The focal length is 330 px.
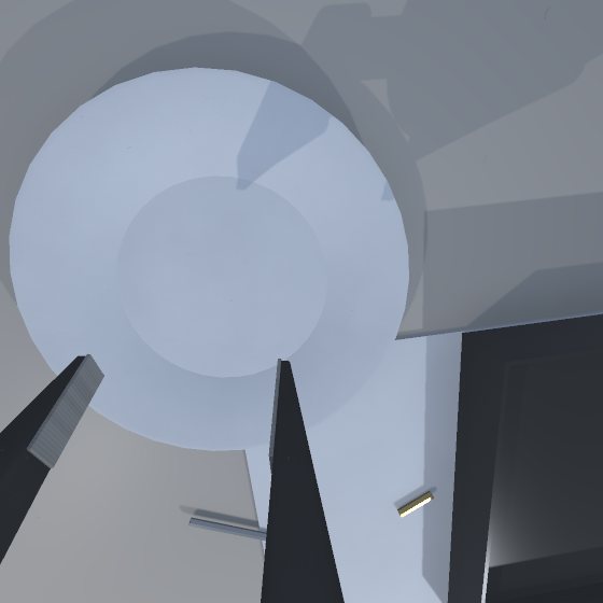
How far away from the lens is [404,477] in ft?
0.87

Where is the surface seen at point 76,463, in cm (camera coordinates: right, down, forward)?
(-15.9, 11.5, 23.4)

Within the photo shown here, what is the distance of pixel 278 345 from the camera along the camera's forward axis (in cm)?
21.5

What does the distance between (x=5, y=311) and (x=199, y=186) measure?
0.14 meters

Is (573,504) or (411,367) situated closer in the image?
(411,367)

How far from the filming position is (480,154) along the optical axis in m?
0.20

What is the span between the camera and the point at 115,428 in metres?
0.23

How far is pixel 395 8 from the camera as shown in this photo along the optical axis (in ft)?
0.57

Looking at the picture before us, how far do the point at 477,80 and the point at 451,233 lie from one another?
85mm

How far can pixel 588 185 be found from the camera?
0.21m

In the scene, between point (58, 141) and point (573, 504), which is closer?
point (58, 141)

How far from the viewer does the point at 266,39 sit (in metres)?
0.17

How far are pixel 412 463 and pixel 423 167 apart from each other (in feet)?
0.72

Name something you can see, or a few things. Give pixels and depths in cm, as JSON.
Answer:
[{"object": "plate", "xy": [209, 255], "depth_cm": 19.4}, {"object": "tray", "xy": [534, 465], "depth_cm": 27.0}]

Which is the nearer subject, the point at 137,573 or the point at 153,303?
the point at 153,303

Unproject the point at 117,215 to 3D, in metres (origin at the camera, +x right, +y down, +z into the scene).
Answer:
(-0.101, -0.047, 0.180)

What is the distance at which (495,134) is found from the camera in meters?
0.20

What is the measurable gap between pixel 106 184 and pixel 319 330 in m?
0.14
